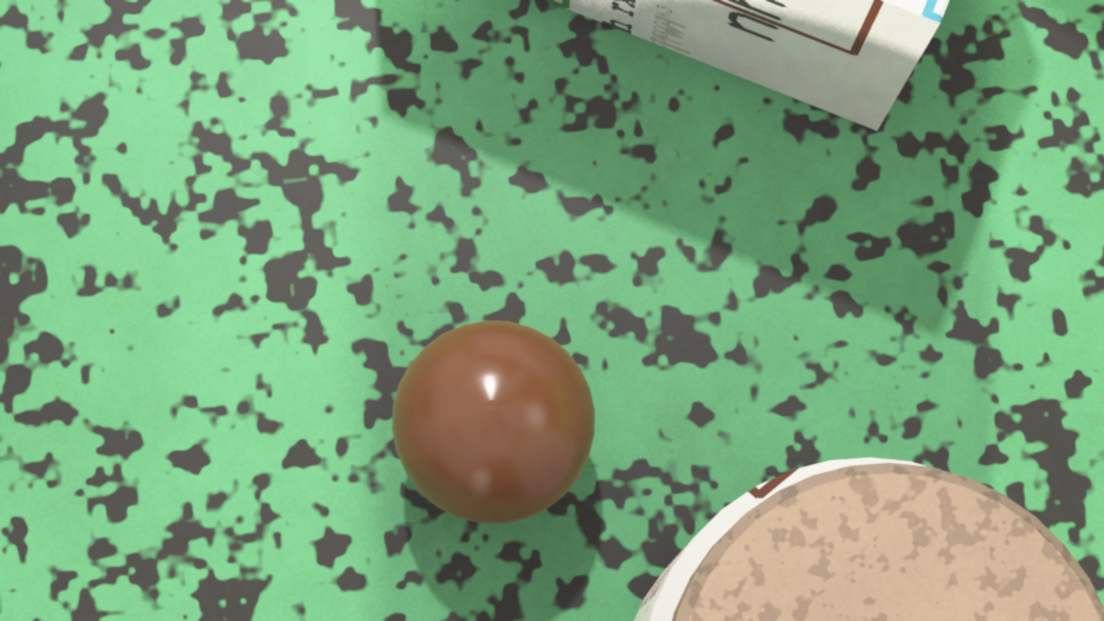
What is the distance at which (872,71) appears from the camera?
0.398 m

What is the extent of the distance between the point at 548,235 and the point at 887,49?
0.089 m

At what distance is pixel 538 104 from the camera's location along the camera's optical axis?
431 mm

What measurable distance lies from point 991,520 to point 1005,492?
4.42 inches

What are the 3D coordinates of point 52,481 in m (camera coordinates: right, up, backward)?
(-0.110, -0.038, -0.412)

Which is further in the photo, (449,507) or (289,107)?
(289,107)

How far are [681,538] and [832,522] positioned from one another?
0.109m

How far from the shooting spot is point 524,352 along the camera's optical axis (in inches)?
14.96

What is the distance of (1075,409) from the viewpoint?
1.368ft

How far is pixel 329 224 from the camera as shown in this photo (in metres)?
0.425

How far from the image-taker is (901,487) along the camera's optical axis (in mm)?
305

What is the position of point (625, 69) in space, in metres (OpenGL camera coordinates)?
(0.017, 0.056, -0.433)

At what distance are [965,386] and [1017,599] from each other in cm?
12.1

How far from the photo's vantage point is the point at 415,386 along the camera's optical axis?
381 millimetres

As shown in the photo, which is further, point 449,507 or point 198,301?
point 198,301

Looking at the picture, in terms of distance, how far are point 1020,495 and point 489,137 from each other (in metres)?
0.144

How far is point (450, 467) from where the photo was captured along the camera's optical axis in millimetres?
376

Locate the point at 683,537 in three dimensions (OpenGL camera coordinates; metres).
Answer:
(0.029, -0.050, -0.410)

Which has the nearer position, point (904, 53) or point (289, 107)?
point (904, 53)

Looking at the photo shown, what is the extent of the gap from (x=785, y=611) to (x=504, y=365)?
0.097 metres

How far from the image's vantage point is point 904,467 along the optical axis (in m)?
0.307
